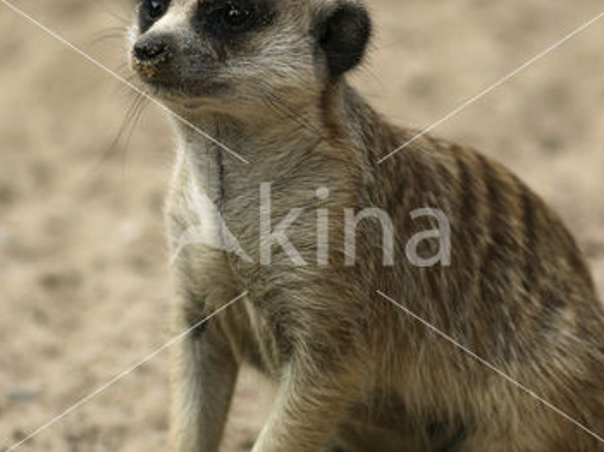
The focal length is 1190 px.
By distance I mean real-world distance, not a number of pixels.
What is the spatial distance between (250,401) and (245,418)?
0.15 meters

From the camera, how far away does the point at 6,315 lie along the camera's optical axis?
4824 millimetres

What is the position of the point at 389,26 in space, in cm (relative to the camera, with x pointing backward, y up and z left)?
(-671, 112, -49)

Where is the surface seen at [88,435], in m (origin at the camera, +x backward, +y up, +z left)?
(-4.14, -0.73, 0.74)

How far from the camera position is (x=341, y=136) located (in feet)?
10.1

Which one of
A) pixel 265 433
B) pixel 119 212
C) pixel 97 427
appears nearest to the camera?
pixel 265 433

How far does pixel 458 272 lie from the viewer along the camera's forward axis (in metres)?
3.34

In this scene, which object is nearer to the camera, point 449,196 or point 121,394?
point 449,196

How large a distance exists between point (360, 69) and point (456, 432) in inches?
42.3

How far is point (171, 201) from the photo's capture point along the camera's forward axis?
319cm

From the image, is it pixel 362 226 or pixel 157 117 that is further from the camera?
pixel 157 117

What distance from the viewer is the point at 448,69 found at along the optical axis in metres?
6.39

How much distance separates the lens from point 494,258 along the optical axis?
11.2 feet

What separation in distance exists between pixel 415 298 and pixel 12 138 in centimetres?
352

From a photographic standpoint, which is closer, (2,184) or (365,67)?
(365,67)

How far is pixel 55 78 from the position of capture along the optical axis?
651 centimetres

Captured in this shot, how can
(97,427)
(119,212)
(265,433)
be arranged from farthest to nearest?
1. (119,212)
2. (97,427)
3. (265,433)

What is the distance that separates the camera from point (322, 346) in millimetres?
3040

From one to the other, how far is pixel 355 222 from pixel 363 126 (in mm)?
285

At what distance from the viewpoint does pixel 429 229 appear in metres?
3.32

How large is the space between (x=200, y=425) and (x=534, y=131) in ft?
10.7

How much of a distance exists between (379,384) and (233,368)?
42 centimetres

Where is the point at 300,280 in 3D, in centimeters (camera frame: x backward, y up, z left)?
(-302, -14, 0)
